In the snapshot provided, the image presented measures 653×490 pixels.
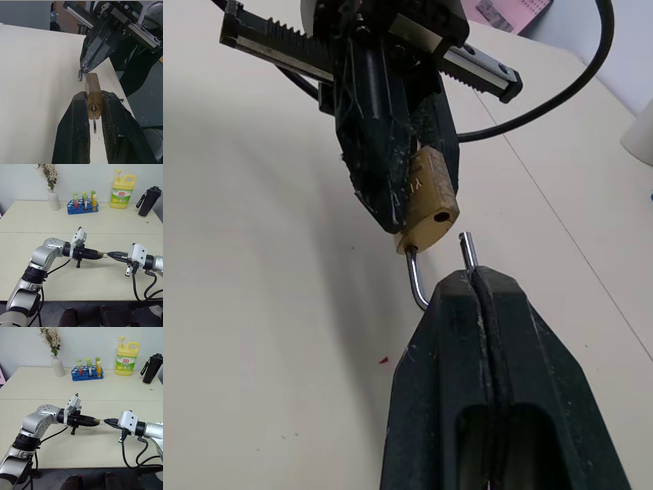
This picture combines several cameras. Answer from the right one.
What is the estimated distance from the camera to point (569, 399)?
2.34 inches

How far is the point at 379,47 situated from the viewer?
0.137 m

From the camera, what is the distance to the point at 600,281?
0.379 meters

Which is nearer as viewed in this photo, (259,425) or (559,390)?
(559,390)

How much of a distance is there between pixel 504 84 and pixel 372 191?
9.1 cm

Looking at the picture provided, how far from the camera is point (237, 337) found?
0.704 ft

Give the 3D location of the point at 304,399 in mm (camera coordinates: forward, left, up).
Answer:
(206, 53, -79)

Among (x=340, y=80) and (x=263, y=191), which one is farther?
(x=263, y=191)

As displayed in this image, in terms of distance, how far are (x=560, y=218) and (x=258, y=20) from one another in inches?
14.30

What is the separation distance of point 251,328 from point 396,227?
14.2cm

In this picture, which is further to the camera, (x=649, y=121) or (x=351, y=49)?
(x=649, y=121)

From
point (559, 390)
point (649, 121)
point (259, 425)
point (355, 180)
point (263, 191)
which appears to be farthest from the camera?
point (649, 121)

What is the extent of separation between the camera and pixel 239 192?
28.0cm

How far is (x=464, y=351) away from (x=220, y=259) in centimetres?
21.4

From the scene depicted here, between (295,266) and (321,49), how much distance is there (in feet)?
0.471

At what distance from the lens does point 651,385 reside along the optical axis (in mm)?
313

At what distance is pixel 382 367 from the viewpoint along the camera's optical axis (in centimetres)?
23.2

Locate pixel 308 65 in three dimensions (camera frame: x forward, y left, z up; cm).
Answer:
(14.8, 3.7, 6.6)

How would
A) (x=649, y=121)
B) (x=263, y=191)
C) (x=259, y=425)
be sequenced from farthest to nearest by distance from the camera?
(x=649, y=121), (x=263, y=191), (x=259, y=425)

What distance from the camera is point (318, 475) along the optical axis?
18.7 centimetres

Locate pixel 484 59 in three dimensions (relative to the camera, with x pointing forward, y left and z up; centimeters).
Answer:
(16.2, -3.2, 7.7)

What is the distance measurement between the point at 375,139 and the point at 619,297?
0.343 meters

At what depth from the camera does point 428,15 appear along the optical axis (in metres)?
0.136
